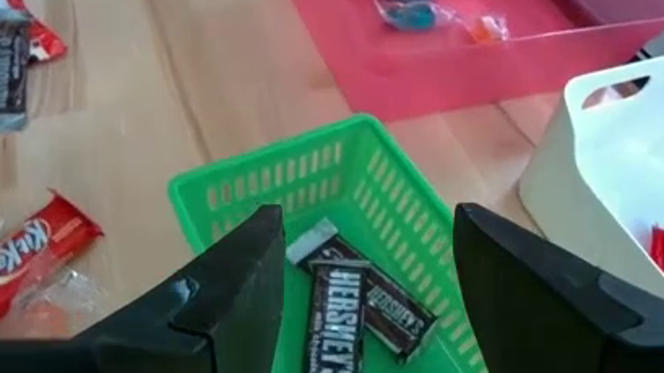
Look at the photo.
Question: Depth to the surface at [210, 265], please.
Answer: 0.078 meters

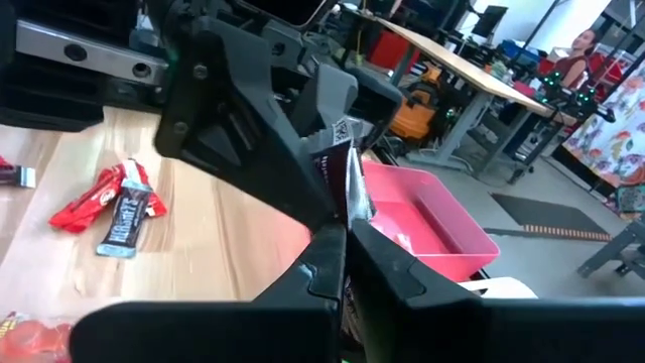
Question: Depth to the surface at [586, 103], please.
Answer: 3.203 meters

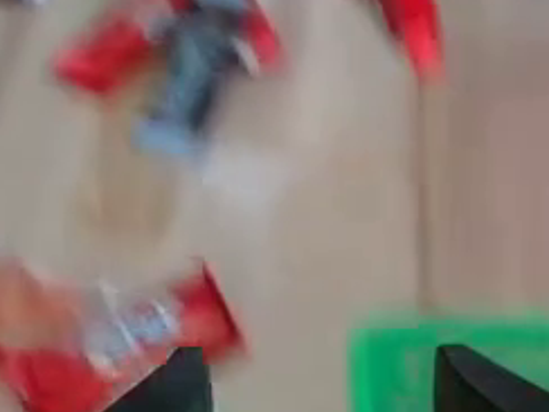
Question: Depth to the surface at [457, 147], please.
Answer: 0.315 meters

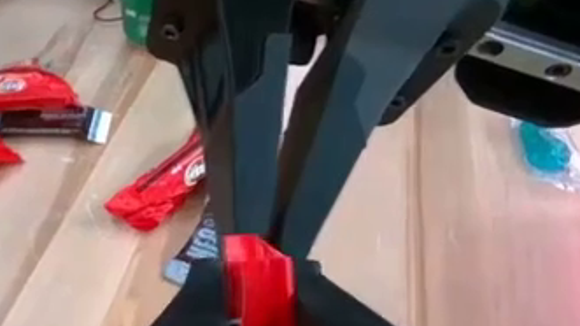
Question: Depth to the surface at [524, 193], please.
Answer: 0.348 meters

